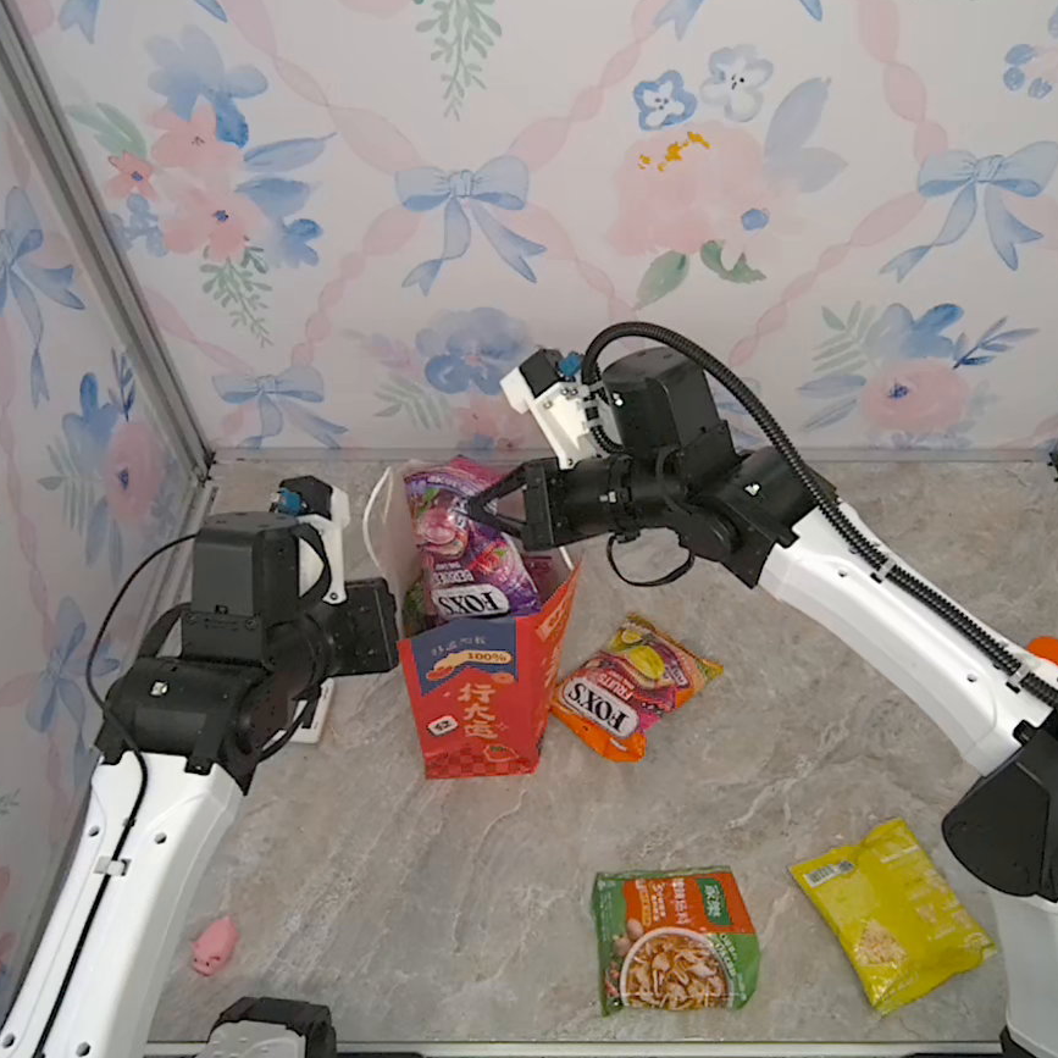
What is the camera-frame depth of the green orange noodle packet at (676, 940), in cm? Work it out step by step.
Real size: about 14.5 cm
Opposite edges: (598, 943), (755, 937)
Size in pixels = sqrt((755 - 598)^2 + (943 - 937)^2) = 157 px
Focal length: about 910 px
Depth = focal length * real size / size in pixels = 910 * 14.5 / 157 = 84.0 cm
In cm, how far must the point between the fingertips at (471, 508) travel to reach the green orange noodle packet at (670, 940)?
43.5
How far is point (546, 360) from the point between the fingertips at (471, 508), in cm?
13.9
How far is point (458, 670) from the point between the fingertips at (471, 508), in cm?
15.0
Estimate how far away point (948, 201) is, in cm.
99.1
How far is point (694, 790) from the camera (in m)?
0.934
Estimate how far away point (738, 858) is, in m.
0.889
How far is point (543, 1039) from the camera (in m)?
0.793
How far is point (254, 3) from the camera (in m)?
0.843
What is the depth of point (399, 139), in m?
0.939
